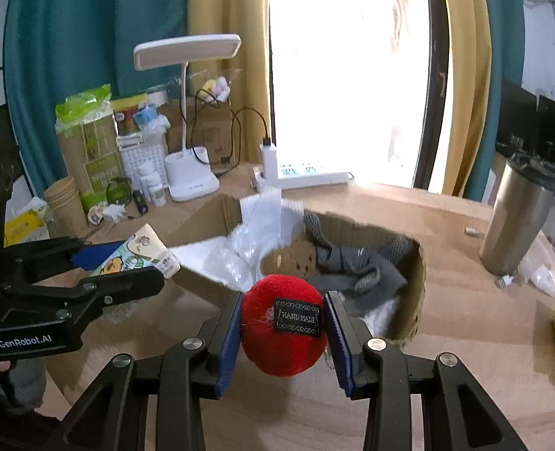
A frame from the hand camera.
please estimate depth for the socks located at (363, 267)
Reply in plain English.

I'd estimate 238 millimetres.

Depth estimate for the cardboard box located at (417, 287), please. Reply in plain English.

Looks like 191 millimetres.

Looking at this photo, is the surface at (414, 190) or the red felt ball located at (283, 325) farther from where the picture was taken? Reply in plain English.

Farther: the surface at (414, 190)

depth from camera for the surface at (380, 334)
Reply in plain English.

Approximately 181 millimetres.

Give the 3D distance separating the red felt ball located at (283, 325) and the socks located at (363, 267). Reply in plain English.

It's about 161 millimetres.

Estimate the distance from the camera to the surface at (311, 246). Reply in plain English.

Close to 271 millimetres.

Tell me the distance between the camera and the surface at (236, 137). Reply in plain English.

It's about 549 millimetres away.

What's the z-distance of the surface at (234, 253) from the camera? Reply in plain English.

About 264 millimetres from the camera.

